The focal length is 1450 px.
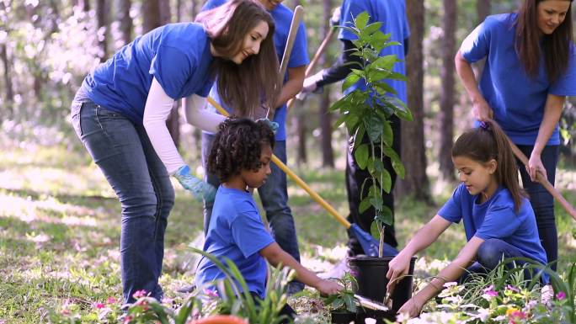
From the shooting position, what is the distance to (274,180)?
849 cm

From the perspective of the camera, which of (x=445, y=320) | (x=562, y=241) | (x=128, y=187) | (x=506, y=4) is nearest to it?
(x=445, y=320)

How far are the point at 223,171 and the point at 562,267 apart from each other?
3.97 m

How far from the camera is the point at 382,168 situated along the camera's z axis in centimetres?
747

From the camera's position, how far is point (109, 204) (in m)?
16.2

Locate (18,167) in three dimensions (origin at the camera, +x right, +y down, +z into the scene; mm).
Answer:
(-4056, 76, 21828)

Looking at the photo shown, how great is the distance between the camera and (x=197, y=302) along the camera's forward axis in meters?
4.95

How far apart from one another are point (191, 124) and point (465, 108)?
36882 mm

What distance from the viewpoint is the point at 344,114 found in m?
7.47

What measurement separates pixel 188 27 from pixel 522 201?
1.82 metres

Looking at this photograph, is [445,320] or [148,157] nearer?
[445,320]

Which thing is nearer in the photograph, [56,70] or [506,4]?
[56,70]

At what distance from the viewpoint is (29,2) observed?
14.5m

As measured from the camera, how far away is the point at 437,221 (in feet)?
23.8

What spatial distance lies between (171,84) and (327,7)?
2441 centimetres

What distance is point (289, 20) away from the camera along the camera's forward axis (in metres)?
8.56

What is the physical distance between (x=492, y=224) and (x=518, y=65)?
135 centimetres

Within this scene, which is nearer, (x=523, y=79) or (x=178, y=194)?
(x=523, y=79)

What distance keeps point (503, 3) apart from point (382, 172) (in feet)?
82.0

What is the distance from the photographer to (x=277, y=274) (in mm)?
5379

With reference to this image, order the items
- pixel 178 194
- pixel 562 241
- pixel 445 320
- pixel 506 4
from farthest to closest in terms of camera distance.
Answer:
pixel 506 4 → pixel 178 194 → pixel 562 241 → pixel 445 320

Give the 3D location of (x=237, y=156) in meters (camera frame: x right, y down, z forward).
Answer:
(-0.22, -0.02, 6.16)

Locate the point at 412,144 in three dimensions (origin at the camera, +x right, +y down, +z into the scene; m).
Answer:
(1.44, -0.20, 16.83)
